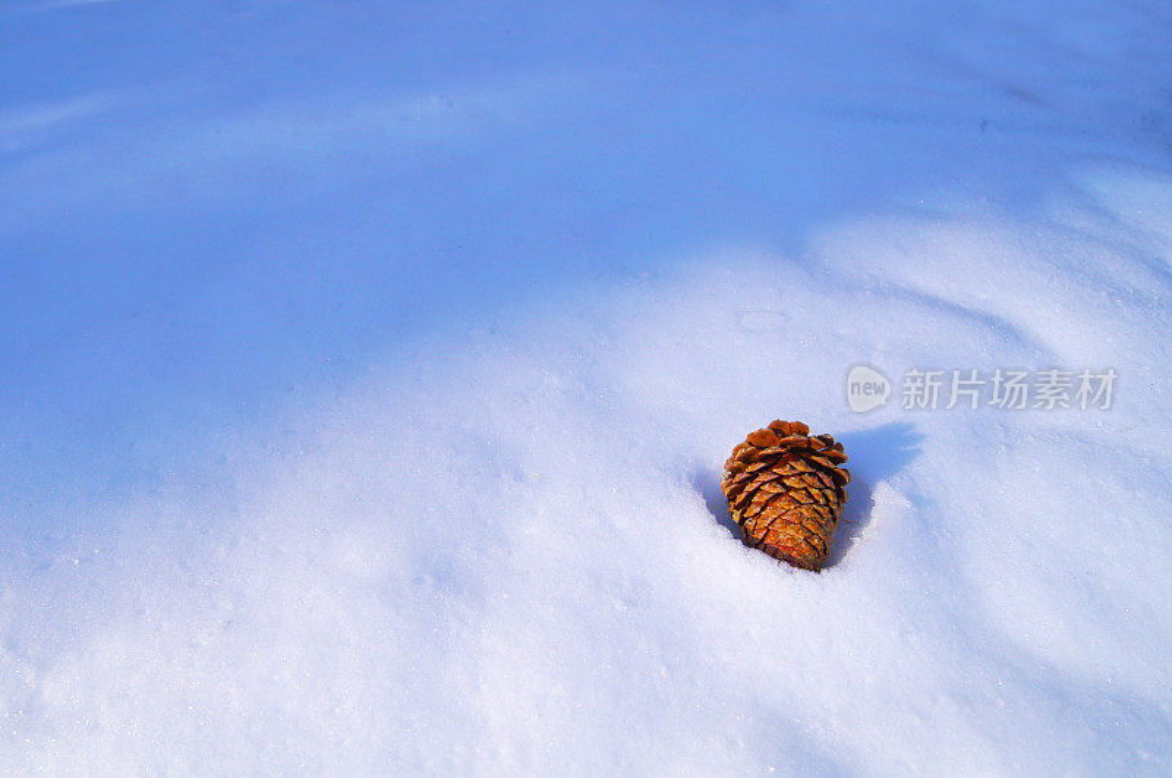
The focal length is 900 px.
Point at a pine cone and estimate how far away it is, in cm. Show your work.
Position in the image: (787, 491)
Opposite edges: (774, 422), (803, 567)
Span in pixels = √((803 - 774)² + (567 - 422)²) = 148 px
Real span ≈ 7.0 cm
Distance from the camera = focal length · real span / span in pixels = 900 · 7.0 / 148 = 42.6 cm
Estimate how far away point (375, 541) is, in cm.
42.3
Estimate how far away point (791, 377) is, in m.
0.507
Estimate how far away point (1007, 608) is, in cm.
41.2
